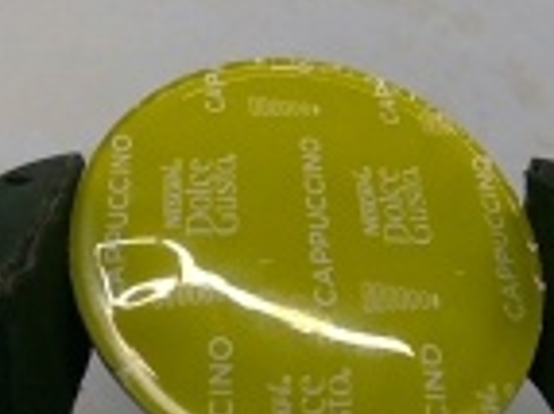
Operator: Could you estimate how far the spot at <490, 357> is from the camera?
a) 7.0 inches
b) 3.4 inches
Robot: b) 3.4 inches
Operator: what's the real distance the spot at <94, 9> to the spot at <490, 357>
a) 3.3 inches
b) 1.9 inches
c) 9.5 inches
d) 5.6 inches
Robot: d) 5.6 inches
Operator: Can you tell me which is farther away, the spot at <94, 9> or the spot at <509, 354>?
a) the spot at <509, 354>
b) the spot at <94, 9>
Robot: b) the spot at <94, 9>
